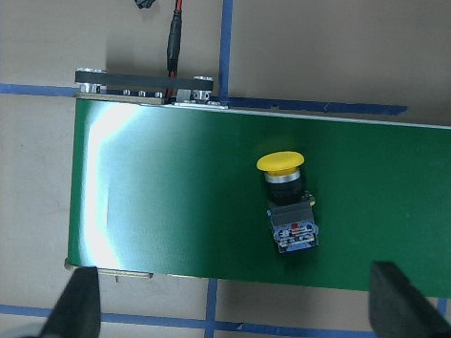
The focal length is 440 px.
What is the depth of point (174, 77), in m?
0.45
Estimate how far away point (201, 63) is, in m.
0.45
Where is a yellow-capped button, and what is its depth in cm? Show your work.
Location: (279, 163)
Edge pixels: (256, 163), (302, 163)
Size in the image = 302 - 256 = 46 px
True size ~ 3.8 cm
Distance from the camera = focal length * true size / size in the image = 440 * 3.8 / 46 = 36.3 cm
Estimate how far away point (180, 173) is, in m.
0.39
